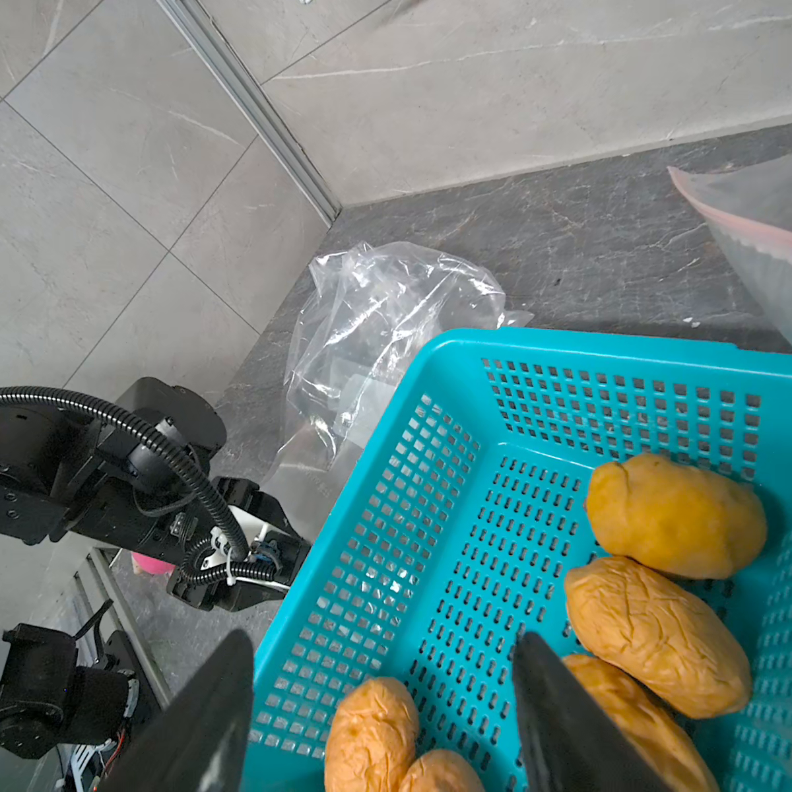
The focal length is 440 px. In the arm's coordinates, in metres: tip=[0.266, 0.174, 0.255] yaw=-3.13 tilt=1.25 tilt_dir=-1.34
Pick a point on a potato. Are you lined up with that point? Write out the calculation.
Potato: at (637, 620)
Spot straight below the gripper: (615, 753)
Gap right in the picture ≈ 0.037 m
Gap up in the picture ≈ 0.046 m
Picture right, in the arm's axes = (cos(yaw), sin(yaw)) = (cos(-3.13), sin(-3.13)) = (-1.000, -0.012)
Picture up, in the arm's axes = (-sin(yaw), cos(yaw)) = (0.012, -1.000)
Move = gap right × picture right + gap up × picture up = 0.037 × (-1.000, -0.012) + 0.046 × (0.012, -1.000) = (-0.036, -0.046) m
Target = tip + move = (0.266, 0.174) + (-0.036, -0.046) = (0.230, 0.128) m
Distance to move = √((-0.036)² + (-0.046)²) = 0.058 m
Lined up (within 0.02 m)? 0.058 ≥ 0.02, so no
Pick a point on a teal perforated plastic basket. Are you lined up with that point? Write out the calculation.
Teal perforated plastic basket: at (457, 534)
Spot straight below the gripper: (615, 753)
Gap right in the picture ≈ -0.081 m
Gap up in the picture ≈ 0.139 m
Picture right, in the arm's axes = (cos(yaw), sin(yaw)) = (cos(-3.13), sin(-3.13)) = (-1.000, -0.012)
Picture up, in the arm's axes = (-sin(yaw), cos(yaw)) = (0.012, -1.000)
Move = gap right × picture right + gap up × picture up = -0.081 × (-1.000, -0.012) + 0.139 × (0.012, -1.000) = (0.083, -0.138) m
Target = tip + move = (0.266, 0.174) + (0.083, -0.138) = (0.349, 0.036) m
Distance to move = √(0.083² + (-0.138)²) = 0.161 m
Lined up (within 0.02 m)? 0.161 ≥ 0.02, so no
